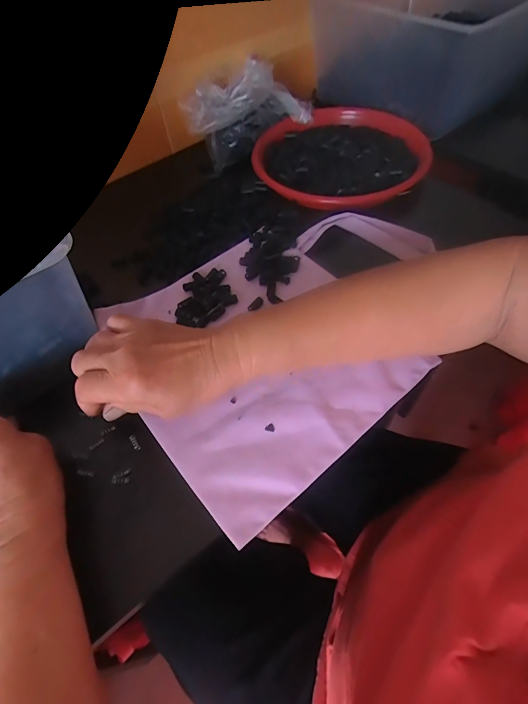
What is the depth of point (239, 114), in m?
0.496
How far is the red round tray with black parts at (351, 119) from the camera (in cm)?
50.8
